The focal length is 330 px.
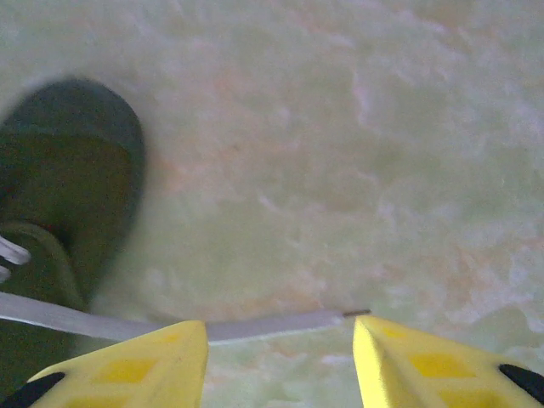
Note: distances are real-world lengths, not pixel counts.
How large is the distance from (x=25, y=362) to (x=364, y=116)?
24.3cm

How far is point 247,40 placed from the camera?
239mm

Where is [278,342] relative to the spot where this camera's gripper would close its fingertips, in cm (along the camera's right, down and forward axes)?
(0.1, 5.1, 11.6)

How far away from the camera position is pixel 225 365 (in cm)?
20.7

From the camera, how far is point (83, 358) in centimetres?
7.0

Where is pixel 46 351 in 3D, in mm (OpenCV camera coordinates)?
(-119, 76, 170)

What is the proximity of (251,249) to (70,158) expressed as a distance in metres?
0.118

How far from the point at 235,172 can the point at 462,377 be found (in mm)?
183

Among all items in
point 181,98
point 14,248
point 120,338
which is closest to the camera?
point 14,248

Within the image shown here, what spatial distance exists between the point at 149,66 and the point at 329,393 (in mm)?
252

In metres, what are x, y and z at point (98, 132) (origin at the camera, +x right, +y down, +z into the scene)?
(-0.101, -0.042, 0.188)

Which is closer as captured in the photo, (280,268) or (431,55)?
(280,268)

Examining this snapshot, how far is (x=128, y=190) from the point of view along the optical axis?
193 mm

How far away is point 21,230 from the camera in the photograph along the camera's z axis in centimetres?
16.7

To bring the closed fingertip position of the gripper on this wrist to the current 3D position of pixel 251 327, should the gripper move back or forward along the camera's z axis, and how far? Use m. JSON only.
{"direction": "forward", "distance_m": 0.118}

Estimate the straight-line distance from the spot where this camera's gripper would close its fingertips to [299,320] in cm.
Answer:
12.5

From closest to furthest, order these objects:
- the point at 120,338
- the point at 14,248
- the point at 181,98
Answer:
the point at 14,248 → the point at 120,338 → the point at 181,98

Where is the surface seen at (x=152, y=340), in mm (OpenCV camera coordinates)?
(-29, 32, 77)

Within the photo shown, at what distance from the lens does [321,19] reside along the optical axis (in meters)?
0.242

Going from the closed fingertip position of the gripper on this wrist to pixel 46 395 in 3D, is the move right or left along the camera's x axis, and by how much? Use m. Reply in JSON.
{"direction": "left", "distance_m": 0.042}

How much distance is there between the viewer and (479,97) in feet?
0.765

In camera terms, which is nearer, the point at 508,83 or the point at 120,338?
the point at 120,338

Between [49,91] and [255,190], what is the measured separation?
0.137 metres

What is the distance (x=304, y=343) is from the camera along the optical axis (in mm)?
209

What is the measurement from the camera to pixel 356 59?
237 millimetres

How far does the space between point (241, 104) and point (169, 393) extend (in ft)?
0.655
